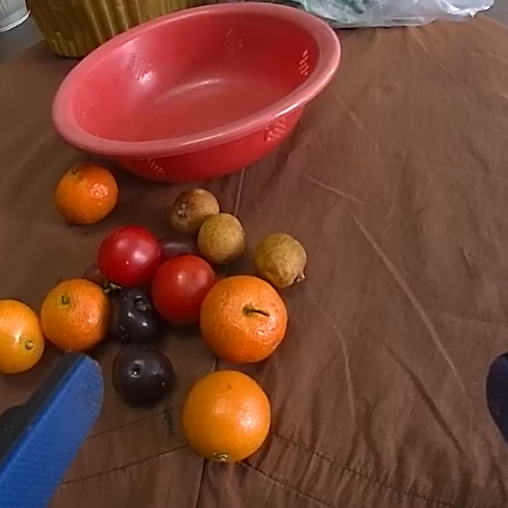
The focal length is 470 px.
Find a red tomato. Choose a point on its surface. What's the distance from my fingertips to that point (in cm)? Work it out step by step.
Where the fingertips would meet: pixel (297, 352), depth ≈ 12.9 cm
Red tomato: pixel (183, 280), depth ≈ 21.2 cm
Forward = object depth - fingertip depth = 21.2 - 12.9 = 8.3 cm
Right of the fingertips ≈ -5.2 cm
Down from the fingertips ≈ -1.0 cm
Total distance = √(forward² + right² + down²) = √(8.3² + (-5.2)² + (-1.0)²) = 9.8 cm
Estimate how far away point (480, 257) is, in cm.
23.8
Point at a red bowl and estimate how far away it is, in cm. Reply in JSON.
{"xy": [196, 94], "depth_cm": 35.8}
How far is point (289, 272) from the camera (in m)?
0.22
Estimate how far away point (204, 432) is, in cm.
16.2
